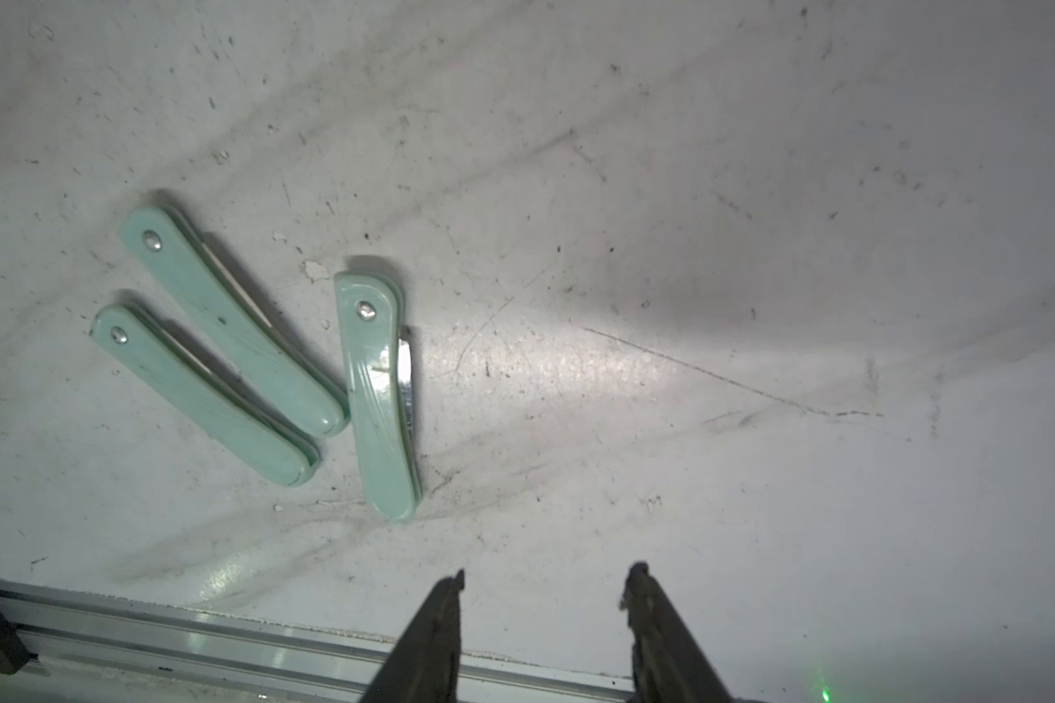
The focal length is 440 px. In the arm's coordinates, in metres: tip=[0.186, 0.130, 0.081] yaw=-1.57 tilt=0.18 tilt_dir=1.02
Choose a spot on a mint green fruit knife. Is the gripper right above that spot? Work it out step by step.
Mint green fruit knife: pixel (157, 235)
Going straight down, the gripper lands at: (579, 429)
Gap right in the picture ≈ -0.144 m
Gap up in the picture ≈ 0.062 m
Picture right, in the arm's axes = (cos(yaw), sin(yaw)) = (cos(-1.57), sin(-1.57)) = (0.001, -1.000)
Picture up, in the arm's axes = (-sin(yaw), cos(yaw)) = (1.000, 0.001)
Move = gap right * picture right + gap up * picture up = -0.144 * (0.001, -1.000) + 0.062 * (1.000, 0.001) = (0.062, 0.144) m
New position = tip + move = (0.186, 0.130) + (0.062, 0.144) = (0.248, 0.274) m
Length of the move = sqrt(0.062^2 + 0.144^2) = 0.157 m
Lined up (within 0.02 m)? 0.157 >= 0.02, so no
